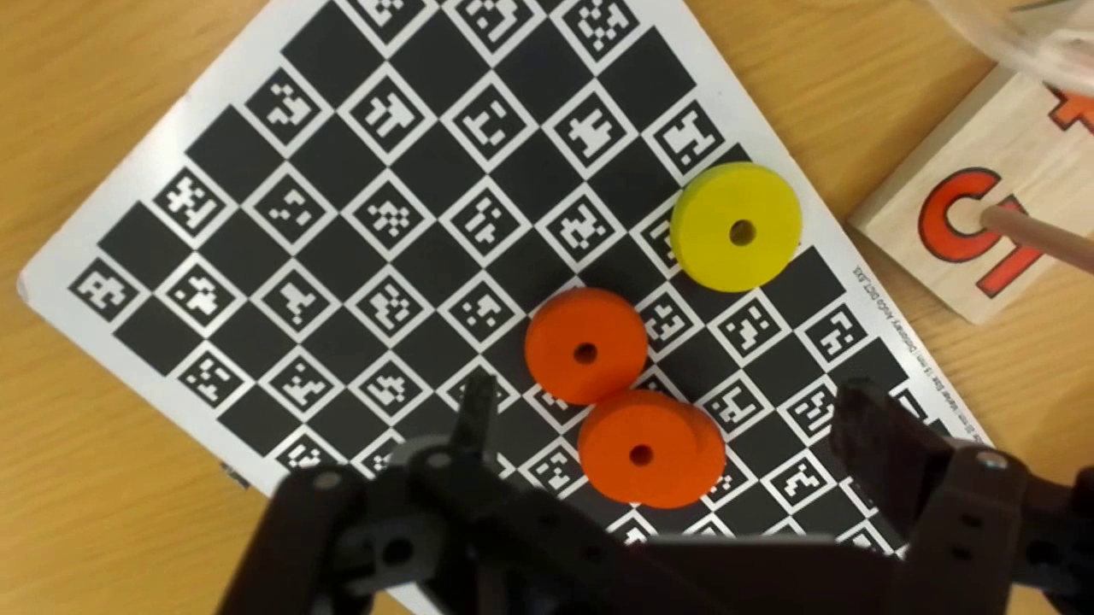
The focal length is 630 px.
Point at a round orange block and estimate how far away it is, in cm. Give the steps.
Pixel: (586, 330)
Edges: (530, 373), (639, 318)
Span in pixels = √((639 − 530)² + (373 − 318)²) = 122 px
Physical span ≈ 3.7 cm
Distance from the camera = focal length × physical span ÷ span in pixels = 630 × 3.7 ÷ 122 = 19.1 cm
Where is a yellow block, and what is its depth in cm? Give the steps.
Pixel: (735, 233)
Edges: (688, 274), (783, 179)
Span in pixels = √((783 − 688)² + (274 − 179)²) = 134 px
Physical span ≈ 3.6 cm
Distance from the camera = focal length × physical span ÷ span in pixels = 630 × 3.6 ÷ 134 = 16.9 cm
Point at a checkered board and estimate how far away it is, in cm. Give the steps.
Pixel: (415, 167)
Edges: (45, 248), (871, 278)
Span in pixels = √((871 − 45)² + (278 − 248)²) = 827 px
Physical span ≈ 24.7 cm
Distance from the camera = focal length × physical span ÷ span in pixels = 630 × 24.7 ÷ 827 = 18.8 cm
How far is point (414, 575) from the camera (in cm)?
11.5
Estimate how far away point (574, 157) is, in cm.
17.8
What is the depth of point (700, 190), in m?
0.173
